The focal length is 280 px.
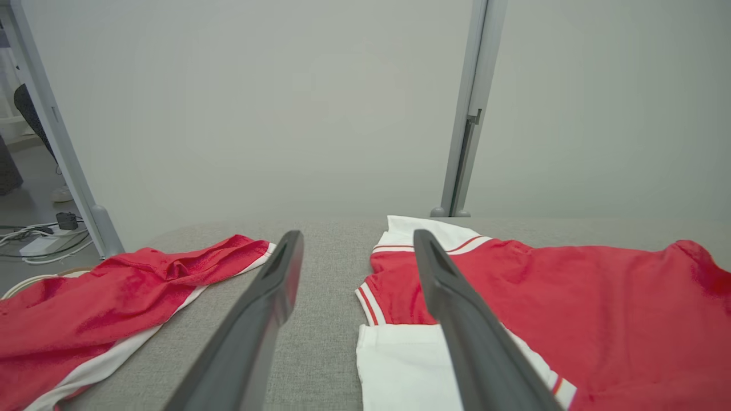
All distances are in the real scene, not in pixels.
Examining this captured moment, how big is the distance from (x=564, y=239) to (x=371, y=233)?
0.907ft

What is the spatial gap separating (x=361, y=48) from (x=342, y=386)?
25.24 inches

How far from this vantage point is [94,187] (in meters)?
0.74

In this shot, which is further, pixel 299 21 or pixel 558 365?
pixel 299 21

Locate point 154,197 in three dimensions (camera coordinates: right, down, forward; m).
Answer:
(-0.584, -0.062, 0.761)

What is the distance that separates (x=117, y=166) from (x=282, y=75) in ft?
1.68

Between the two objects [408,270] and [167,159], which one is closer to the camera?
[408,270]

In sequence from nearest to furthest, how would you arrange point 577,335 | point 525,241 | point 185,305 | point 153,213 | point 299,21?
point 577,335 < point 185,305 < point 525,241 < point 299,21 < point 153,213

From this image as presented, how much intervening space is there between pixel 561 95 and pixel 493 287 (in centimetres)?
60.4

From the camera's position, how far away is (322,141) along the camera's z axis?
70.0cm

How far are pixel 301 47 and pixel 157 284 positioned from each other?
55.5cm

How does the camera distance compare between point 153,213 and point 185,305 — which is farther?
point 153,213

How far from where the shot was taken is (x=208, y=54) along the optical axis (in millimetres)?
603

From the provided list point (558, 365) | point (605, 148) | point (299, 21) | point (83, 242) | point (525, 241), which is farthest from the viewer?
point (83, 242)

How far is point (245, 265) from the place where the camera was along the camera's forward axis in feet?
1.05

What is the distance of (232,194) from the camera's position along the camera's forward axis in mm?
762

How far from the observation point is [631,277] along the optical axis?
0.948 ft

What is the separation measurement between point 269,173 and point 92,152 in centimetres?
46.1

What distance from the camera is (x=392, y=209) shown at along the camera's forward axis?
790 millimetres

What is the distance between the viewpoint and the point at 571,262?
31.6 centimetres

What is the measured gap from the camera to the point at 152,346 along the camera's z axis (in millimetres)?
235

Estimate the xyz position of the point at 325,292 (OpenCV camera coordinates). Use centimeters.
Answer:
(-4.1, 7.6, 29.0)

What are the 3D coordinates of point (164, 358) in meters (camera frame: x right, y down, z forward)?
(-0.165, 0.115, 0.224)
